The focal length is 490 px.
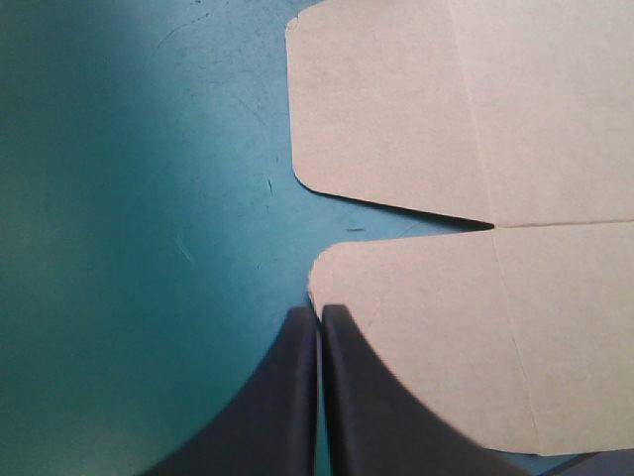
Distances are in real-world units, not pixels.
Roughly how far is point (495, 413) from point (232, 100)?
20.9 centimetres

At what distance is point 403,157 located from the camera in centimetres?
26.5

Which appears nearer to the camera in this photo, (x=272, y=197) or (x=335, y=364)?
(x=335, y=364)

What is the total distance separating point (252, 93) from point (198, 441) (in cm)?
24.2

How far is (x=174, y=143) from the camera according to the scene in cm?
27.4

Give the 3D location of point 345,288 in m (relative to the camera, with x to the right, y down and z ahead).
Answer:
(0.015, 0.036, 0.236)

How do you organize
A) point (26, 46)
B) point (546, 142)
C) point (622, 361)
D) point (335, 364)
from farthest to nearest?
point (26, 46)
point (546, 142)
point (622, 361)
point (335, 364)

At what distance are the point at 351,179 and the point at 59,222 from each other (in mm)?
154

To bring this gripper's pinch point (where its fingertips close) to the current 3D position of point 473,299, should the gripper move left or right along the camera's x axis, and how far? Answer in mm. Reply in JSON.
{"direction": "right", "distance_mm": 73}

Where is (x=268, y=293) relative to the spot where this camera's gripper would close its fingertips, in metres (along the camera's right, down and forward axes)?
(-0.023, 0.008, 0.121)

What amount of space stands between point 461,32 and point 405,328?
18.5cm

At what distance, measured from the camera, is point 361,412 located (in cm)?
7.3

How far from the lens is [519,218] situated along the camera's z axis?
0.810 ft

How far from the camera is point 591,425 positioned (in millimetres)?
208

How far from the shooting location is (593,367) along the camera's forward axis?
0.218 meters

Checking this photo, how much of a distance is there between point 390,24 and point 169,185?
166 mm

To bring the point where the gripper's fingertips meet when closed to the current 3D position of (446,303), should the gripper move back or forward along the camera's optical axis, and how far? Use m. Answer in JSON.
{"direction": "forward", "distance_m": 0.110}

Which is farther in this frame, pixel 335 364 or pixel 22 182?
pixel 22 182

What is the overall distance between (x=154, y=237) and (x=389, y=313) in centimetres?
12.5

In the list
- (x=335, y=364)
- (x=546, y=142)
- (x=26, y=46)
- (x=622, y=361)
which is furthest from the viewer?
(x=26, y=46)

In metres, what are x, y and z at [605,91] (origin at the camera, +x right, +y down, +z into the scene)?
(0.165, -0.069, 0.280)

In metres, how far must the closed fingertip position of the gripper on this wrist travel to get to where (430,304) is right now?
0.123

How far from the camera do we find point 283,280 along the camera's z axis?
24.3 centimetres

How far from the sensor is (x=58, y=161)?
0.890 feet

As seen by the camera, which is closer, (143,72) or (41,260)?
(41,260)

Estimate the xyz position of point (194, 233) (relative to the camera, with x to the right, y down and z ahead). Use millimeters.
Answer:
(-61, 10, 253)

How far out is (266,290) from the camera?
0.791 ft
